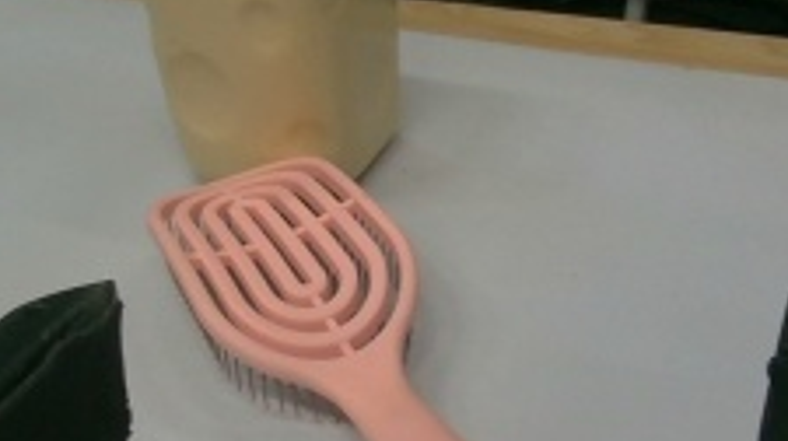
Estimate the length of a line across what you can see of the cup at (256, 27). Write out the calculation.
Physical span ≈ 9.6 cm
Opposite edges: (152, 32), (393, 21)
Apparent span = √((393 - 152)² + (32 - 21)²) = 241 px
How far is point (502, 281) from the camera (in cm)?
28.1
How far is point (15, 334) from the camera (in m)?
0.077
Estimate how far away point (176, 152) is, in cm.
37.0
